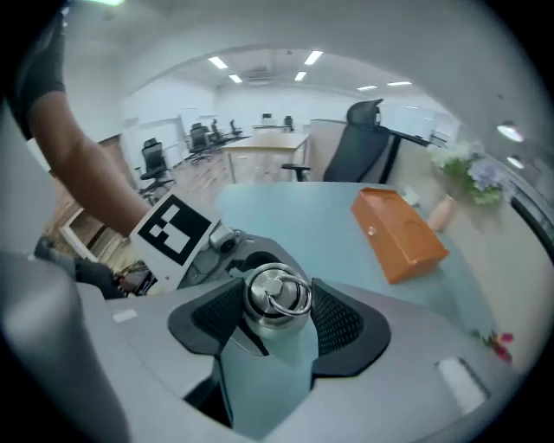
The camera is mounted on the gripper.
- I'm trying to tell which is farther from the camera, the point at (330, 246) or the point at (191, 118). Tell me briefly.
- I think the point at (191, 118).
- Ranking the point at (297, 255) and the point at (241, 242) by distance from the camera, which comes out farther? Tell me briefly.
- The point at (297, 255) is more distant.
- Find the real distance, not the image one, between the point at (297, 255) and the orange box near (399, 233). Tell me briefly.
- They're about 225 mm apart.
- Please tell me the depth of the orange box near (399, 233) as seen from the camera. Tell me briefly.
- The camera is 212 mm from the orange box near (399, 233).
- How much distance separates the camera from the point at (173, 140)? Tell me briefly.
- Its depth is about 2810 mm.
- Of the point at (331, 249) and the point at (380, 191), which has the smaller depth? Tell me briefly.
- That's the point at (331, 249).
- Between the point at (330, 246) and the point at (331, 249), what's the distance? Tell me briefly.
- roughly 10 mm
- Distance of the point at (191, 118) relative to the point at (241, 242)? Tell me briefly.
- Around 5189 mm.
